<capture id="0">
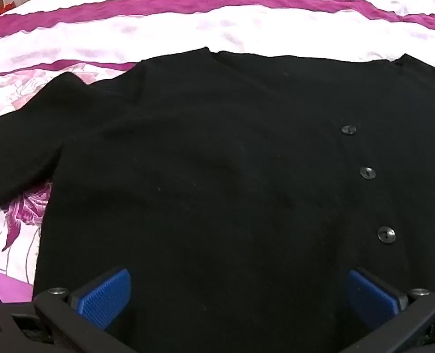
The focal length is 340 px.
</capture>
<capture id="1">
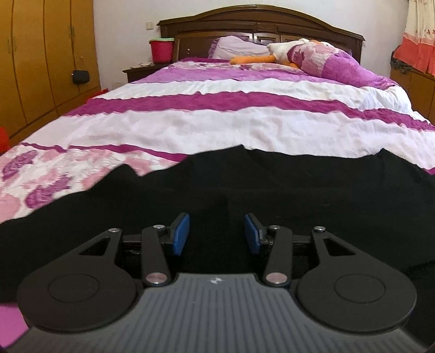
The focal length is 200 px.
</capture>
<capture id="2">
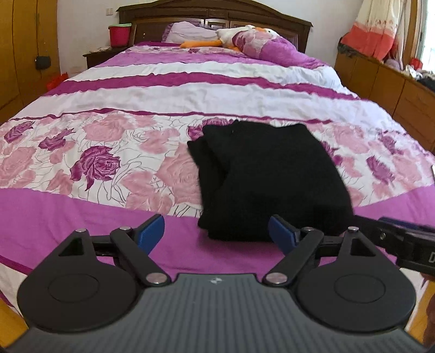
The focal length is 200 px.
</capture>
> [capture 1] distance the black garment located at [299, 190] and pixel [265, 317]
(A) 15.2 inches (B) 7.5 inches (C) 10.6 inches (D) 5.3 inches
B
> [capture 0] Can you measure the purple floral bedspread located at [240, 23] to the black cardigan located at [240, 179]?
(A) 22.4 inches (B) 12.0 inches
B
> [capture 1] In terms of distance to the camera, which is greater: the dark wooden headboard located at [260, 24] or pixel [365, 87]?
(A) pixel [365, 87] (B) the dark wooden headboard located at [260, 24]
B
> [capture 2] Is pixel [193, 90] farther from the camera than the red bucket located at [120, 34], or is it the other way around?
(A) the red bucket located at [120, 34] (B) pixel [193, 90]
A
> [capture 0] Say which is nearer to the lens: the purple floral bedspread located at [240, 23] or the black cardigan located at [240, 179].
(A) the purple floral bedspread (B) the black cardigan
B
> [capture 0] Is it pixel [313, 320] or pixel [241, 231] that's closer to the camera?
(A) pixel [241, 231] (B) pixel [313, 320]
B
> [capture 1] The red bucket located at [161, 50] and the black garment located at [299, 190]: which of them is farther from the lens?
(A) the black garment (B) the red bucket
B
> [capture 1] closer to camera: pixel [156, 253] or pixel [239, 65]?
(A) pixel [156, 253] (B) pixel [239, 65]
A
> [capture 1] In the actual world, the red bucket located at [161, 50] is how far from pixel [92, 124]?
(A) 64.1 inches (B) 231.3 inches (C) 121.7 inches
A
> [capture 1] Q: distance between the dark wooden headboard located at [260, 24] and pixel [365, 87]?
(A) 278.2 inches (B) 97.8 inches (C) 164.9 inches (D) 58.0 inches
D
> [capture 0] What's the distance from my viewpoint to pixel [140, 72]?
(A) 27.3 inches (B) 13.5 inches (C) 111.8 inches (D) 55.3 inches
B
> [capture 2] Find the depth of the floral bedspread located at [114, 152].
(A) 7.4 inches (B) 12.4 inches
B
